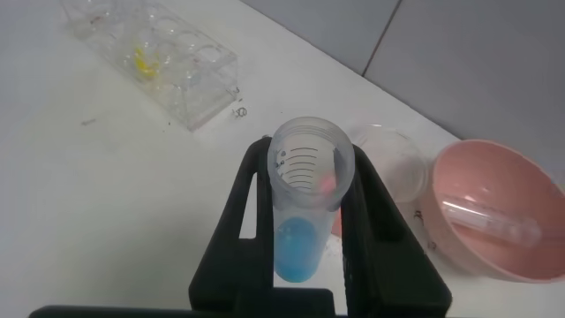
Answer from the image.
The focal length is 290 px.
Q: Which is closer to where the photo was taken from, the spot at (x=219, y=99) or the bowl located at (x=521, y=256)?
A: bowl located at (x=521, y=256)
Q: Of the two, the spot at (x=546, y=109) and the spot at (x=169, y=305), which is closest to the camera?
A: spot at (x=169, y=305)
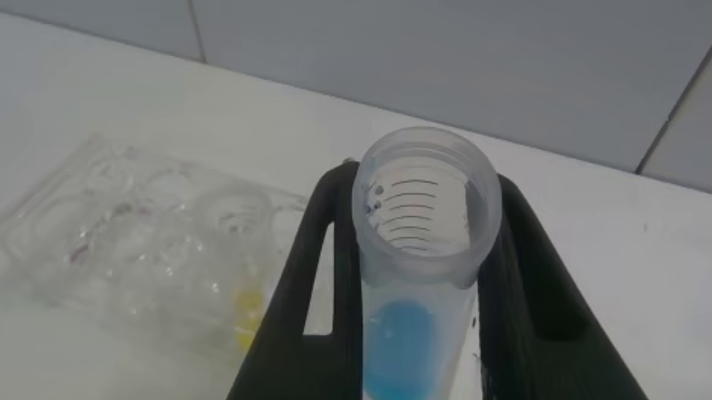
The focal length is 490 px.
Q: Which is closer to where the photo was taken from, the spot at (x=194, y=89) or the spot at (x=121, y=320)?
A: spot at (x=121, y=320)
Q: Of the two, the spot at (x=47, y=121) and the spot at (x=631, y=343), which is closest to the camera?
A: spot at (x=631, y=343)
